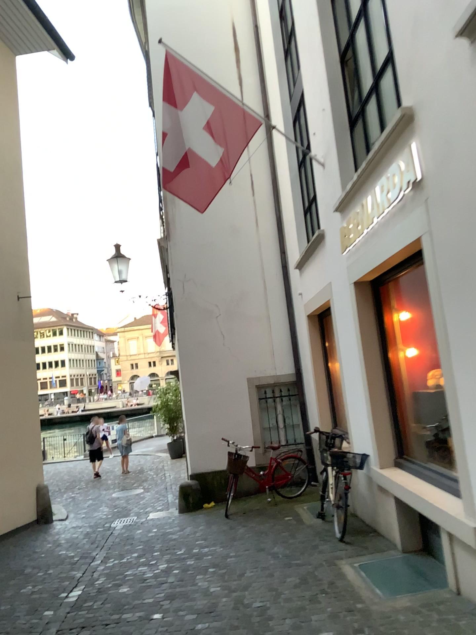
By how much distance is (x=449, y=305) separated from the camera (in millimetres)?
3393

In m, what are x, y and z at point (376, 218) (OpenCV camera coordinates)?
(1.16, -0.77, 4.38)

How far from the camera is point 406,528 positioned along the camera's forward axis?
459 cm

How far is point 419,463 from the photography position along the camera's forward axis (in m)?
4.49

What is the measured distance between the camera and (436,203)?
336 centimetres

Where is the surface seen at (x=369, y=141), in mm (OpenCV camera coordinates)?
(1236, -1578, 4930)

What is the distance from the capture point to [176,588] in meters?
4.73

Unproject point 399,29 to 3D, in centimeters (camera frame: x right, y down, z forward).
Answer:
(114, -198, 372)

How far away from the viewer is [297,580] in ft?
14.6

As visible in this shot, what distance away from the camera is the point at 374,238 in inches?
176

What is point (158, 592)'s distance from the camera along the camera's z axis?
15.4 feet

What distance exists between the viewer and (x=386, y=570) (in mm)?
4316

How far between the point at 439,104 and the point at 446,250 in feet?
2.90

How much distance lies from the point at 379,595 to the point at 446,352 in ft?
6.33
